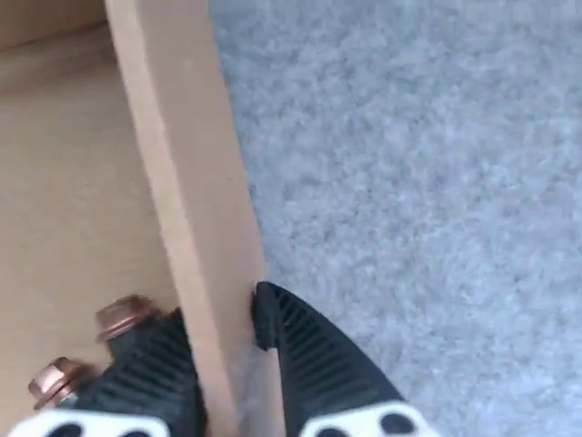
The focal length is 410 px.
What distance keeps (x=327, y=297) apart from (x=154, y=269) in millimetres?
77

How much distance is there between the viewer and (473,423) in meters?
0.15

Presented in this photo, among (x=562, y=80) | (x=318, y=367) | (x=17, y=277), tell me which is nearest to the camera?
(x=318, y=367)

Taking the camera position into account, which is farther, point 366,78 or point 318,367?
point 366,78

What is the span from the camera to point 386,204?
16.2 centimetres

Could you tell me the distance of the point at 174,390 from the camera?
8.5 cm

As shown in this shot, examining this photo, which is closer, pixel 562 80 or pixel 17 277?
pixel 562 80

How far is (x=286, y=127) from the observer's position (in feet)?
0.55

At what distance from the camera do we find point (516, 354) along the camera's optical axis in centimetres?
15.5

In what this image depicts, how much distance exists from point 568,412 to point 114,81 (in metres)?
0.23

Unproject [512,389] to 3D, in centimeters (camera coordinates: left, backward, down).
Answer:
(-8.1, -15.4, 6.4)

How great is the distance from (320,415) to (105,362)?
0.14 meters

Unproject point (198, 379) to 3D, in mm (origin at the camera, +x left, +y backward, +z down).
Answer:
(21, -90, 35)

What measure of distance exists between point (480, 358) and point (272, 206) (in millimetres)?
100

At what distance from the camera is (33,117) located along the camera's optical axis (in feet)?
0.60

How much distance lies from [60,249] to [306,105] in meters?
0.13

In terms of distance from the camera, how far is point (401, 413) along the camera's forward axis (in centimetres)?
7.9

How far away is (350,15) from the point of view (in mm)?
163

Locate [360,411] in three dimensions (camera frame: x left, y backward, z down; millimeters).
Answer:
(-12, -80, 38)

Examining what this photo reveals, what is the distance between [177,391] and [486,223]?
4.91 inches

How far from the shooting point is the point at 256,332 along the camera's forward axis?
0.12 meters

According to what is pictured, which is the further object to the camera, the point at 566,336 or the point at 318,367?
the point at 566,336

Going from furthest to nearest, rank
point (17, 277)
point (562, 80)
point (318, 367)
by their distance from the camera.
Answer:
1. point (17, 277)
2. point (562, 80)
3. point (318, 367)
